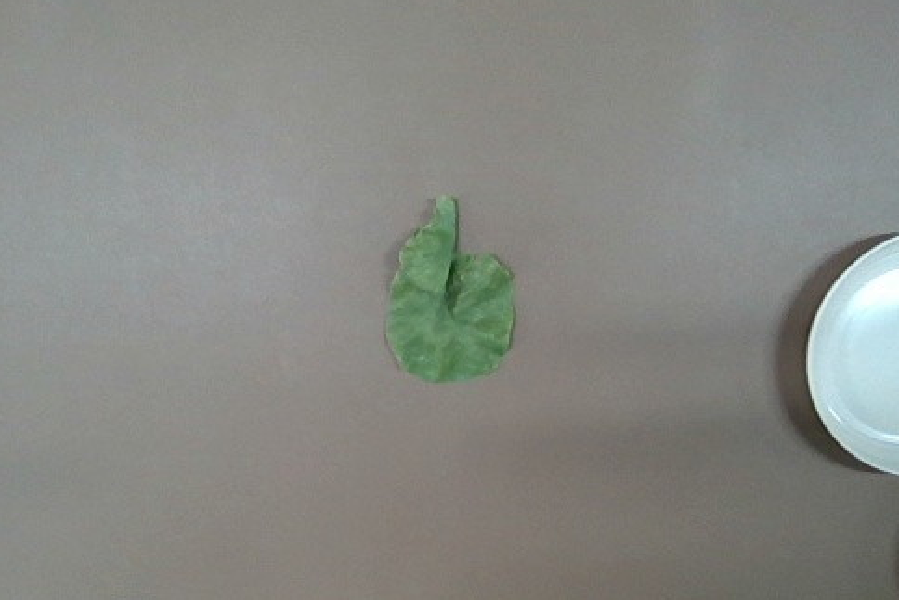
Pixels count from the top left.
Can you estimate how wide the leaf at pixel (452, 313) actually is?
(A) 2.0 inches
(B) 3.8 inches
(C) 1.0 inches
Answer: (B) 3.8 inches
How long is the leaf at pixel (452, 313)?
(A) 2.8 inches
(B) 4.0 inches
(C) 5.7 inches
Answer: (C) 5.7 inches
